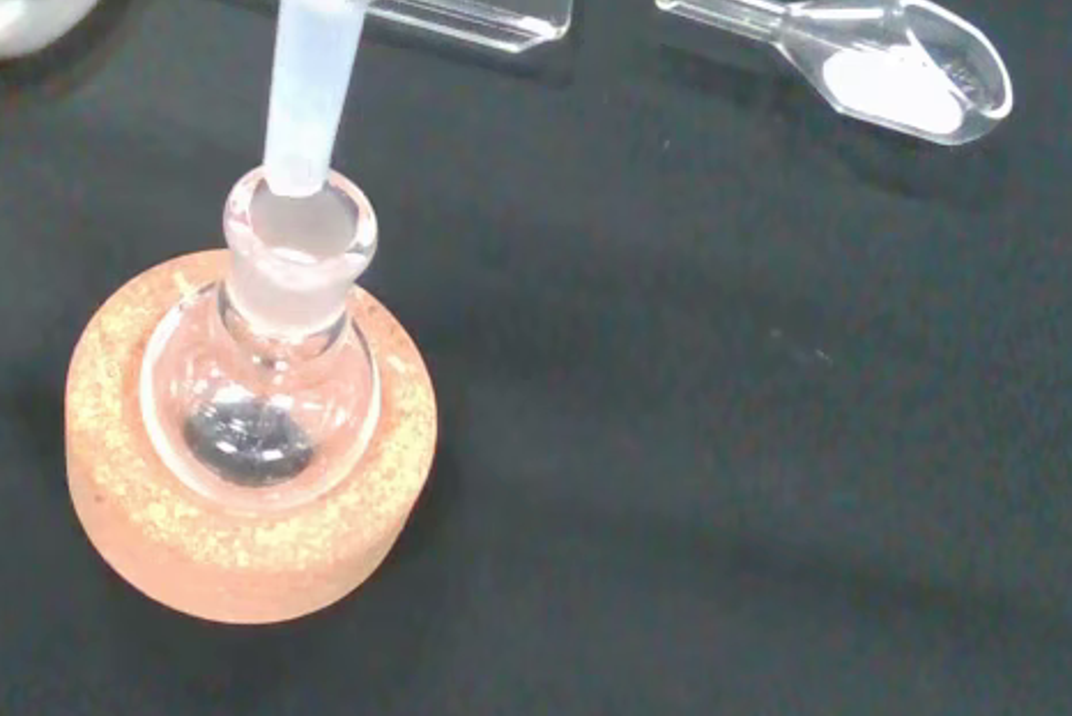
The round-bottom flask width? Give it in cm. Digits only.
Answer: 4.4
